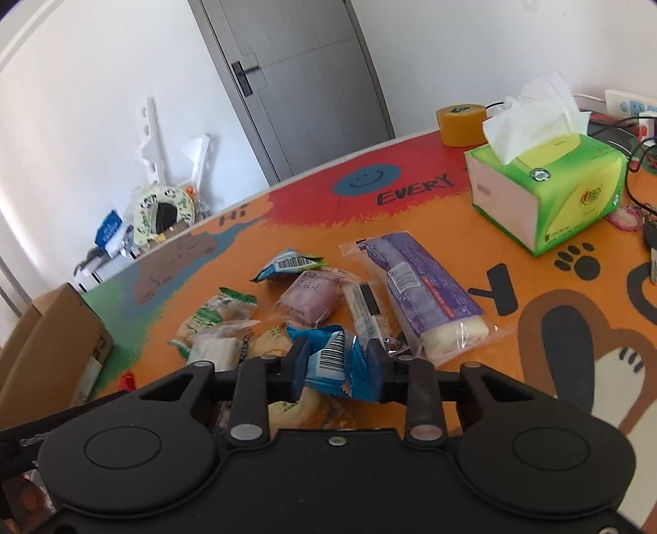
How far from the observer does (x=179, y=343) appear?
23.0 cm

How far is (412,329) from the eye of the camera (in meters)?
0.160

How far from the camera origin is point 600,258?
0.171 metres

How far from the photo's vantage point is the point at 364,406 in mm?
160

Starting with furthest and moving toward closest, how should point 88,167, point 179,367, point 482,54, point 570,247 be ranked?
point 88,167, point 482,54, point 179,367, point 570,247

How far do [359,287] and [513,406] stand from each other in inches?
6.12

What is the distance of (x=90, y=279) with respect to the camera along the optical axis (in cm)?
175.9

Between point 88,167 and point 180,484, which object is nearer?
point 180,484

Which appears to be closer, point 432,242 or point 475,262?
point 475,262

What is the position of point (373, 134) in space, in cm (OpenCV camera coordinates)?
(23.0, -86.8, 180.6)

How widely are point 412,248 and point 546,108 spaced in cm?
16.8

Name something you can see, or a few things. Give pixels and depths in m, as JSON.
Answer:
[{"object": "blue packet", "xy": [335, 362], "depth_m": 0.129}, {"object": "table", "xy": [534, 287], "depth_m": 0.180}]

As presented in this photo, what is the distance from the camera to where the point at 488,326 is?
0.173 m

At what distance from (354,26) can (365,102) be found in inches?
20.05

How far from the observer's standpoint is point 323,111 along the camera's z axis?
1660mm

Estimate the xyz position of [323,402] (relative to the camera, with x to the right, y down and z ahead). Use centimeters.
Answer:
(-0.7, 6.7, 14.7)

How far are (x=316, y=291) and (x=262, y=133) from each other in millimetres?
1717

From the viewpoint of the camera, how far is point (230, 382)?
0.286 ft
